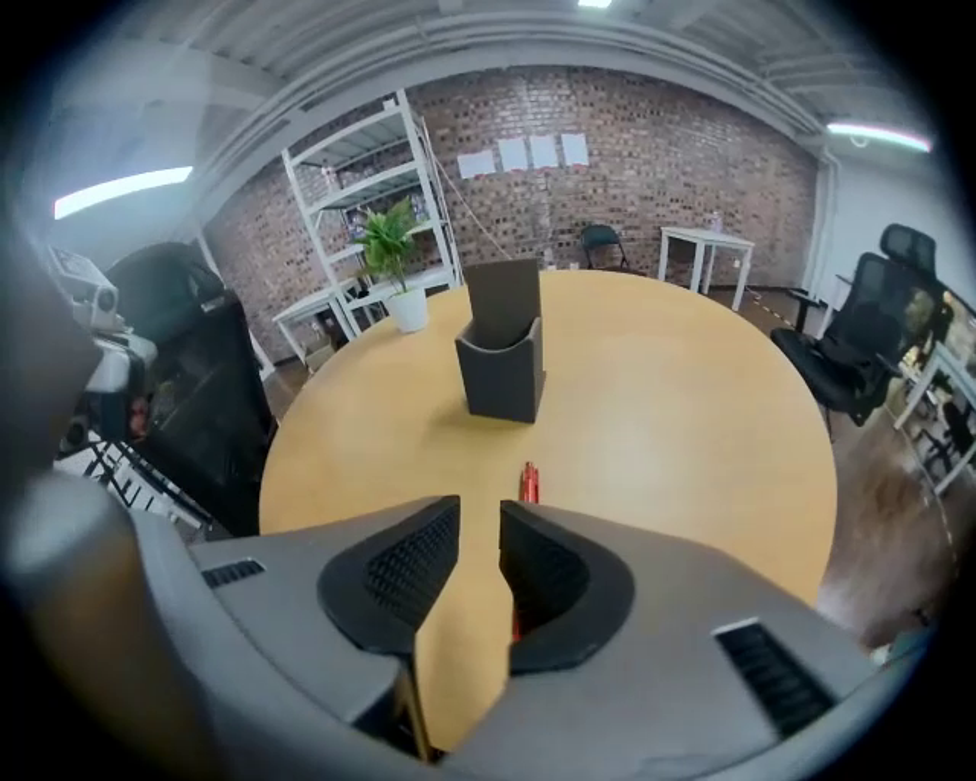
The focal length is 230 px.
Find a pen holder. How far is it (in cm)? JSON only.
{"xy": [504, 359], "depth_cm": 22.3}
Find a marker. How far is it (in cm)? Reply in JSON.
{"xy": [528, 484], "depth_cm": 19.4}
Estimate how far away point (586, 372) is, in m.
0.298
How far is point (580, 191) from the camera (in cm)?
158.5
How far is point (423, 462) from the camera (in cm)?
24.0
